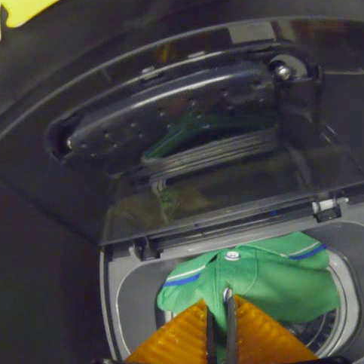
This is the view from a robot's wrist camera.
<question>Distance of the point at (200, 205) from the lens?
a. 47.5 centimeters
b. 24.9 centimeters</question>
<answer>b</answer>
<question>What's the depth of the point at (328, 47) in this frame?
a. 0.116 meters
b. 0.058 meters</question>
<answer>a</answer>
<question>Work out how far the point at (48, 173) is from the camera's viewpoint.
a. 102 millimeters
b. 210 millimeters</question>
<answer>b</answer>
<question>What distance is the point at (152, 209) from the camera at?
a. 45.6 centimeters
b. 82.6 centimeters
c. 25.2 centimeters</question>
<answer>c</answer>
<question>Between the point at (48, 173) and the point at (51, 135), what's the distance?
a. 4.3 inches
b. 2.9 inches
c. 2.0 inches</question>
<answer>c</answer>
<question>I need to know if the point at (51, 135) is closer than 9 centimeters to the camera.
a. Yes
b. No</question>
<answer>b</answer>
